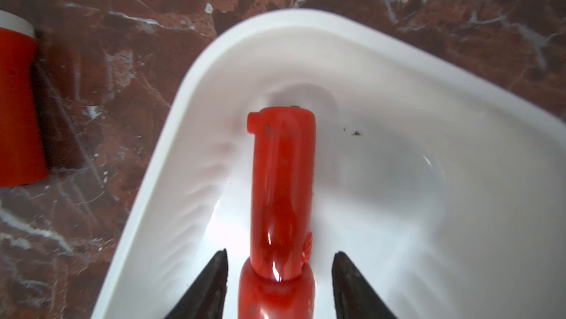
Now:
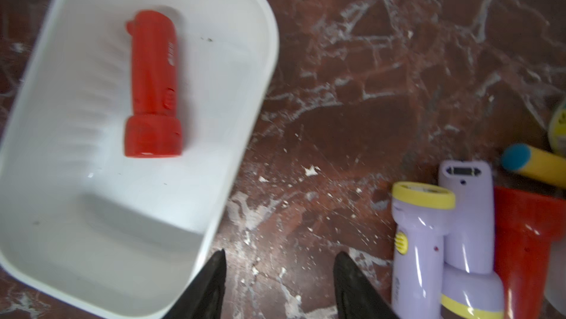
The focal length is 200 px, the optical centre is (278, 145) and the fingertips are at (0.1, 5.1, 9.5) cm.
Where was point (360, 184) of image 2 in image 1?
out of view
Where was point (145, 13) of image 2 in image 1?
[282, 110]
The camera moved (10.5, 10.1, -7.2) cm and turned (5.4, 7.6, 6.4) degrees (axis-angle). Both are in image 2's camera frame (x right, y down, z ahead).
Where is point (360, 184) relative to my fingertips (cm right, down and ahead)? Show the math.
Match in image 1: out of view, so can't triangulate
Depth by eye ≈ 20.5 cm
Right of the camera ≈ 8.4 cm
Down from the camera ≈ 3.7 cm
Offset = (right, down, depth) − fingertips = (8.4, 3.7, 20.5) − (0.1, 5.1, 9.5) = (8.3, -1.4, 11.0) cm
Is that point where the fingertips would close? no
